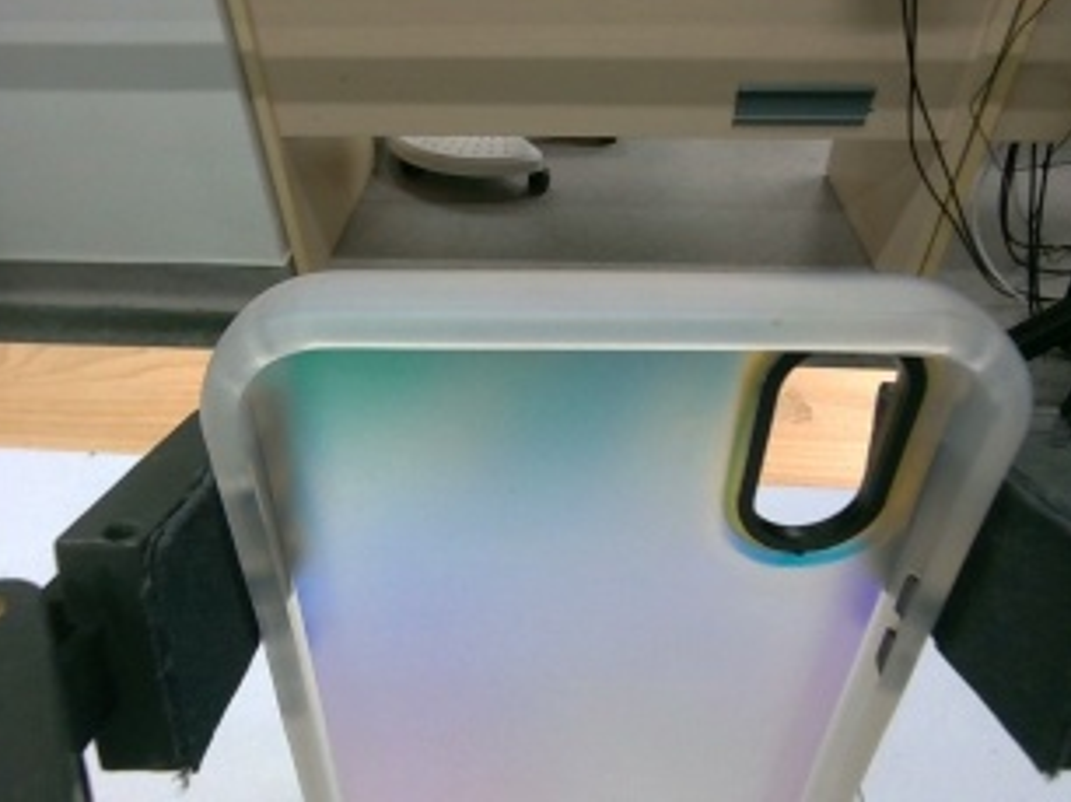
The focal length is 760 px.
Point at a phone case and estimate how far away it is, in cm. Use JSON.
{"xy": [558, 635], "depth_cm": 8.3}
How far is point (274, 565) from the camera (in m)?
0.073
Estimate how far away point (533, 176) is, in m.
1.831
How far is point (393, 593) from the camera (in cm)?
7.9
